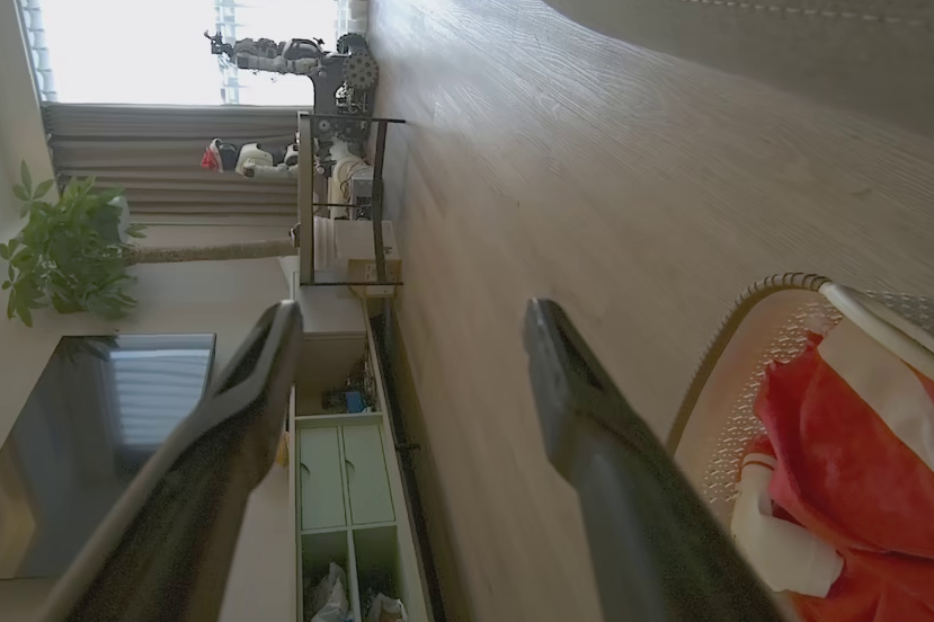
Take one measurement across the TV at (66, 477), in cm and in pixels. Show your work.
Physical size ≈ 114.3 cm
Opposite edges: (8, 579), (149, 335)
Apparent size = sqrt((149 - 8)^2 + (579 - 335)^2) = 282 px
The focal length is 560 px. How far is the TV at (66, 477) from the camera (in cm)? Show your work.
Distance from the camera = focal length * physical size / apparent size = 560 * 114.3 / 282 = 227.0 cm
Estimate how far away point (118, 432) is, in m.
2.33
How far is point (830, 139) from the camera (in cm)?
50.7
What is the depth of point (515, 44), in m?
1.25
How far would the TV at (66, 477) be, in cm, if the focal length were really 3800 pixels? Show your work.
Distance from the camera = focal length * physical size / apparent size = 3800 * 114.3 / 282 = 1540.2 cm
